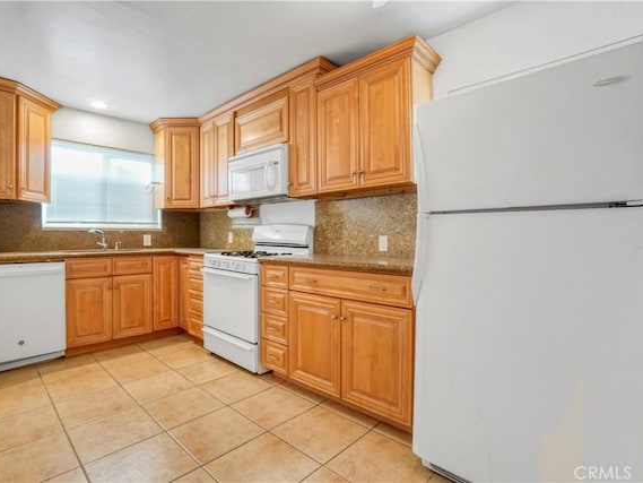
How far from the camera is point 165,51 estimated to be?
2300 millimetres

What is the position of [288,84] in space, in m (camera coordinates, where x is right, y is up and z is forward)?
(-0.27, 1.26, 2.67)

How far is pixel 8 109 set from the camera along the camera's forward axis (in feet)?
8.85

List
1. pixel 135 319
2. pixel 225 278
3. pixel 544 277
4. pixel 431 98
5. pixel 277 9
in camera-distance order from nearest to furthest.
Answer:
1. pixel 544 277
2. pixel 277 9
3. pixel 431 98
4. pixel 225 278
5. pixel 135 319

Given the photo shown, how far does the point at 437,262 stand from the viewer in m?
1.41

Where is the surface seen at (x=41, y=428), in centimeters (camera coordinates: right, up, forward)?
(-154, -102, 178)

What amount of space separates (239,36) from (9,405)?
2730 millimetres

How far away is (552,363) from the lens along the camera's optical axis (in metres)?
1.16

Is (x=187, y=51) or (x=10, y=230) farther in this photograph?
(x=10, y=230)

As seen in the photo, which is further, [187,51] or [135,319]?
[135,319]

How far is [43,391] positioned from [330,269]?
83.3 inches

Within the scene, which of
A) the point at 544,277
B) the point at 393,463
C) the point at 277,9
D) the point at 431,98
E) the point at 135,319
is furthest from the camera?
the point at 135,319

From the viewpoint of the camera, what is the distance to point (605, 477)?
3.56 feet

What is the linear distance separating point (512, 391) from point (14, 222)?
158 inches

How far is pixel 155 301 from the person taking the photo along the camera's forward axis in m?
3.33

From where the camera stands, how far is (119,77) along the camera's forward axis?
266cm

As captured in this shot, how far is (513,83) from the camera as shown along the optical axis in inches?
47.9

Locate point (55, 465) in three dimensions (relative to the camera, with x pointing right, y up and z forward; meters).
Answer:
(-1.22, -1.03, 1.50)

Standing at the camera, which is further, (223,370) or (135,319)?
(135,319)

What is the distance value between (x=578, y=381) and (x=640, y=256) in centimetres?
44

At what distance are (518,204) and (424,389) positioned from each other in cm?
85

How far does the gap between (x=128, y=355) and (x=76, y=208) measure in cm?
165

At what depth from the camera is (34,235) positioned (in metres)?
3.11
